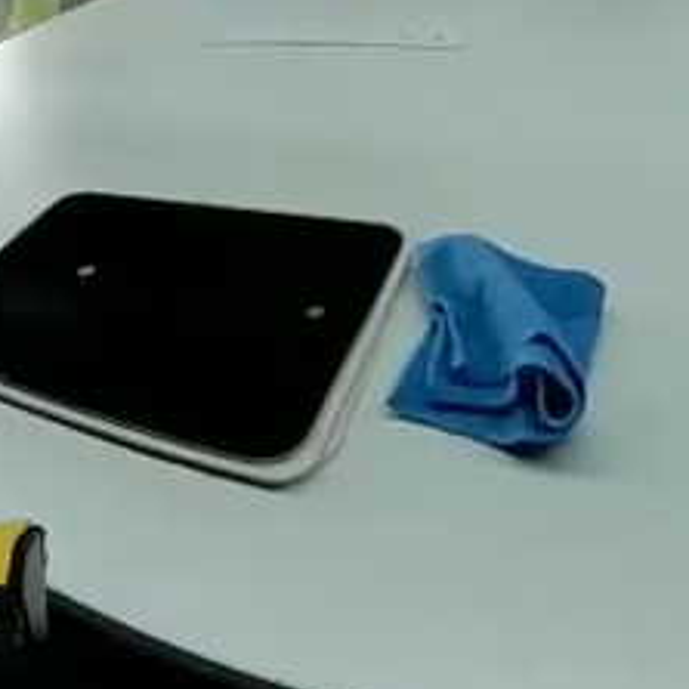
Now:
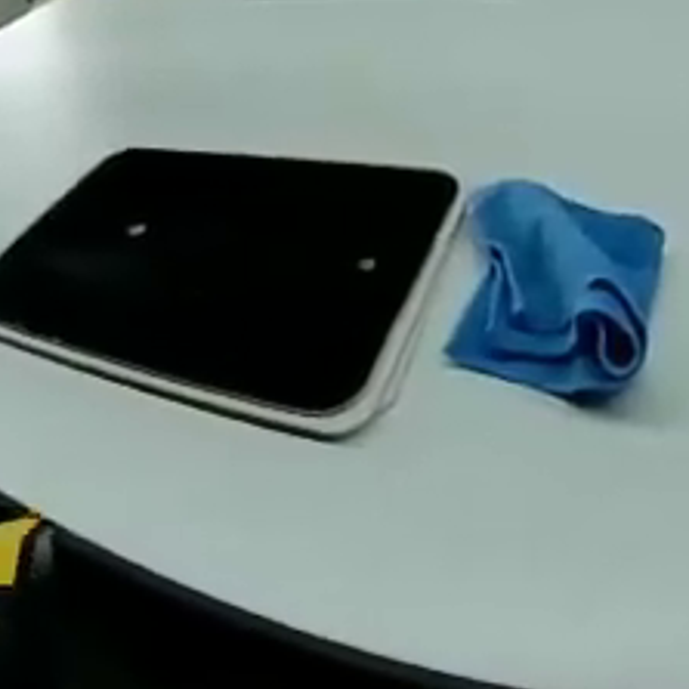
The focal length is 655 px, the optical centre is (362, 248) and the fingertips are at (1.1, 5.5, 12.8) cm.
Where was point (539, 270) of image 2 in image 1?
[480, 325]
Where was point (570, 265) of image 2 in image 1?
[511, 320]
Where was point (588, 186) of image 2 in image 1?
[531, 243]
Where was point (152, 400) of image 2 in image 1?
[98, 443]
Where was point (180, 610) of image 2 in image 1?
[133, 654]
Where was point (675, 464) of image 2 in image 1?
[617, 513]
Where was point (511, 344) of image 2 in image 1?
[452, 396]
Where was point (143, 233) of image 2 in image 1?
[92, 274]
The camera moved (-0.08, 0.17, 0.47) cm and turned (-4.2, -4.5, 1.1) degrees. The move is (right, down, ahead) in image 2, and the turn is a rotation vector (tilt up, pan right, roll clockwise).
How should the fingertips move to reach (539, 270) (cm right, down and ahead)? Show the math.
Same point in image 1: (480, 325)
Lens distortion: small
Without the rotation = (480, 325) rotated by (4.2, 4.5, -1.1) degrees = (534, 275)
Parallax in x = 534 − 539 = -5 px, too small to triangulate
Depth by eye ≈ 24.0 cm
Right of the camera = (x − centre x) × depth ÷ focal length = (539 − 362) × 24.0 ÷ 655 = 6.5 cm
Down from the camera = (y − centre y) × depth ÷ focal length = (270 − 248) × 24.0 ÷ 655 = 0.8 cm
From the fingertips = (right, down, depth) − fingertips = (6.5, 0.8, 24.0) − (1.1, 5.5, 12.8) = (5.4, -4.7, 11.2) cm
Between the fingers? no
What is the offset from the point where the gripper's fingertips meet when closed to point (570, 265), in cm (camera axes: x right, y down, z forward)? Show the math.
Same point in image 1: (511, 320)
Lens distortion: small
Without the rotation = (511, 320) rotated by (4.2, 4.5, -1.1) degrees = (566, 269)
Parallax in x = 566 − 570 = -4 px, too small to triangulate
Depth by eye ≈ 22.2 cm
Right of the camera ≈ 7.3 cm
Down from the camera ≈ 0.6 cm
From the fingertips = (right, down, depth) − fingertips = (7.3, 0.6, 22.2) − (1.1, 5.5, 12.8) = (6.2, -4.9, 9.4) cm
Between the fingers? no
